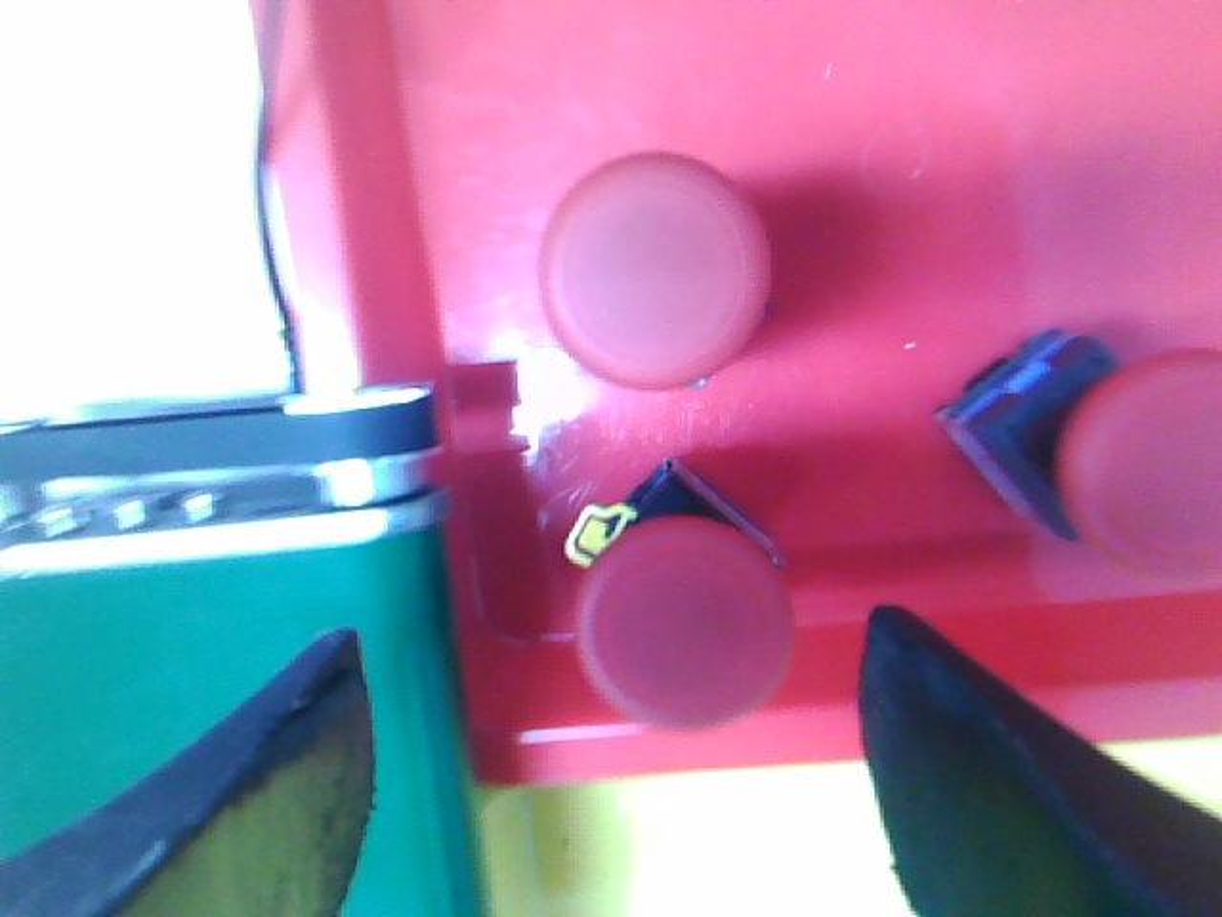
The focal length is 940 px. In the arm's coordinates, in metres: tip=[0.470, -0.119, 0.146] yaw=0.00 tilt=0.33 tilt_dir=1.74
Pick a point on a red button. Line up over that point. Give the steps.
Red button: at (684, 625)
Spot straight below the gripper: (641, 614)
Gap right in the image ≈ 0.007 m
Gap up in the image ≈ -0.002 m
Image right, in the arm's axes = (cos(yaw), sin(yaw)) = (cos(0.00), sin(0.00)) = (1.000, 0.000)
Image up, in the arm's axes = (-sin(yaw), cos(yaw)) = (0.000, 1.000)
Move = gap right * image right + gap up * image up = 0.007 * (1.000, 0.000) + (-0.002) * (0.000, 1.000) = (0.007, -0.002) m
Goal = tip + move = (0.470, -0.119) + (0.007, -0.002) = (0.477, -0.121) m
Distance to move = sqrt(0.007^2 + (-0.002)^2) = 0.007 m
Lined up already (within 0.02 m)? 0.007 < 0.02, so yes
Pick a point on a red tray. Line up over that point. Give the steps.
Red tray: at (974, 176)
Spot straight below the gripper: (641, 614)
Gap right in the image ≈ 0.076 m
Gap up in the image ≈ 0.086 m
Image right, in the arm's axes = (cos(yaw), sin(yaw)) = (cos(0.00), sin(0.00)) = (1.000, 0.000)
Image up, in the arm's axes = (-sin(yaw), cos(yaw)) = (0.000, 1.000)
Move = gap right * image right + gap up * image up = 0.076 * (1.000, 0.000) + 0.086 * (0.000, 1.000) = (0.076, 0.086) m
Goal = tip + move = (0.470, -0.119) + (0.076, 0.086) = (0.546, -0.033) m
Distance to move = sqrt(0.076^2 + 0.086^2) = 0.115 m
Lined up already (within 0.02 m)? 0.115 >= 0.02, so no
